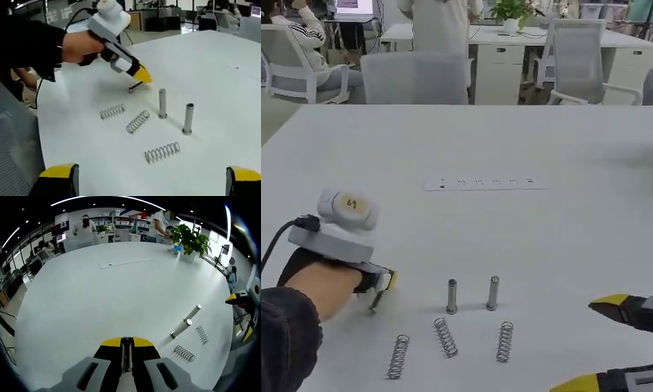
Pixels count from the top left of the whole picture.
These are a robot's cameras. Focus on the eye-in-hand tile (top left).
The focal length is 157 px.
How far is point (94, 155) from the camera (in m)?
0.233
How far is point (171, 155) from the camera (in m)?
0.226
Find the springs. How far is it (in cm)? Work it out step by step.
Position in the image: (162, 152)
Opposite edges: (145, 158), (179, 147)
Size in pixels = √((179 − 145)² + (158 − 147)²) = 36 px
True size ≈ 5.5 cm
Depth = focal length × true size ÷ size in pixels = 157 × 5.5 ÷ 36 = 24.0 cm
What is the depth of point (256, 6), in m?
2.180
